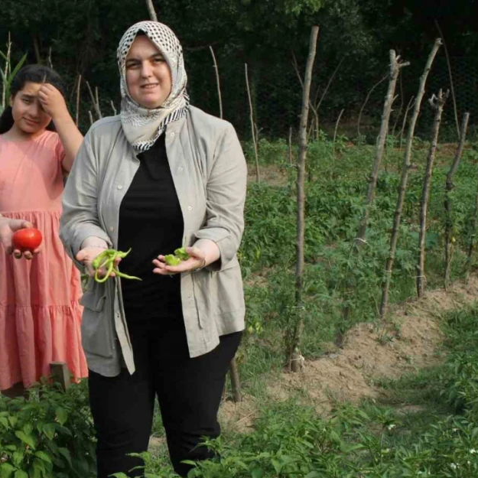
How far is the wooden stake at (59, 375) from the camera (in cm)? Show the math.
Opposite edges: (63, 362), (63, 389)
True size ≈ 9.2 cm
Apparent size = 389 - 362 = 27 px
Focal length ≈ 900 px
Distance = focal length × true size / apparent size = 900 × 9.2 / 27 = 306.7 cm
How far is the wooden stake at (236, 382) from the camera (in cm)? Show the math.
Opposite edges: (231, 359), (238, 402)
True size ≈ 20.3 cm
Apparent size = √((238 - 231)² + (402 - 359)²) = 44 px
Distance = focal length × true size / apparent size = 900 × 20.3 / 44 = 415.2 cm
